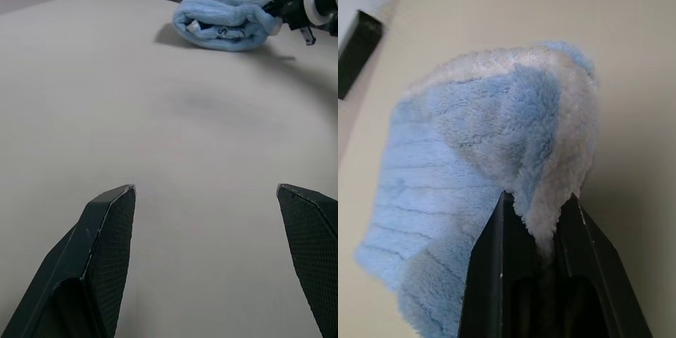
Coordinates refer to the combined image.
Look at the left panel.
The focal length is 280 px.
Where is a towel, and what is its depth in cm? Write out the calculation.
Pixel: (222, 24)
Endpoints: (173, 25), (280, 25)
Apparent size = 280 - 173 = 107 px
Actual size ≈ 15.3 cm
Distance from the camera = focal length * actual size / apparent size = 280 * 15.3 / 107 = 40.0 cm
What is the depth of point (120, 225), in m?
0.083
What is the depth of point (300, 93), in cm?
34.7
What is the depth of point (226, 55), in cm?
42.1
